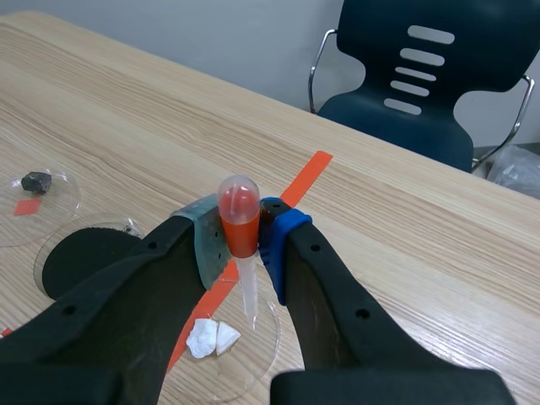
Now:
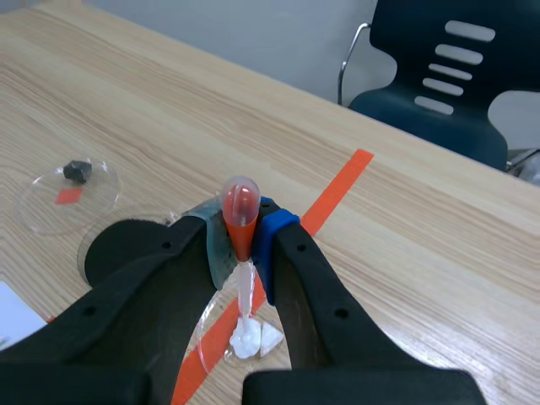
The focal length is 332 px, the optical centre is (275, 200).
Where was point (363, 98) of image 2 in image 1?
[334, 101]
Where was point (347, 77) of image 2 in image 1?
[316, 81]
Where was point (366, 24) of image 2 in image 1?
[333, 30]
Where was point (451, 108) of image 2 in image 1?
[419, 109]
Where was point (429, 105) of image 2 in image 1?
[398, 107]
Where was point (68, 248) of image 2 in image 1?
[26, 259]
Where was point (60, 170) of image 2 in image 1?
[18, 182]
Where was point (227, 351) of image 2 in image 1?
[185, 351]
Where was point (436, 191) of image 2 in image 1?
[392, 188]
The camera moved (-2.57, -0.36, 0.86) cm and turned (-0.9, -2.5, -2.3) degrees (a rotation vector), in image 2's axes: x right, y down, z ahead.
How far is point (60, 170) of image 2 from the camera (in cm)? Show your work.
Same point in image 1: (18, 182)
Lens distortion: small
Corrected for the turn = (18, 182) rotated by (0.9, 2.5, 2.3) degrees = (41, 168)
Shift in x = 41 − 60 = -19 px
Pixels from centre = 41 − 275 = -234 px
Depth = (focal length × move right − pixels from centre × move ahead) ÷ shift = (332 × (-2.57) − (-234) × 0.86) ÷ (-19) = (-853.24 − (-201.24)) ÷ (-19) = -652 ÷ (-19) = 34.3 cm
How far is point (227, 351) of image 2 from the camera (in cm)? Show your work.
Same point in image 1: (185, 351)
Lens distortion: small
Corrected for the turn = (185, 351) rotated by (0.9, 2.5, 2.3) degrees = (195, 340)
Shift in x = 195 − 227 = -32 px
Pixels from centre = 195 − 275 = -80 px
Depth = (focal length × move right − pixels from centre × move ahead) ÷ shift = (332 × (-2.57) − (-80) × 0.86) ÷ (-32) = (-853.24 − (-68.8)) ÷ (-32) = -784.44 ÷ (-32) = 24.5 cm
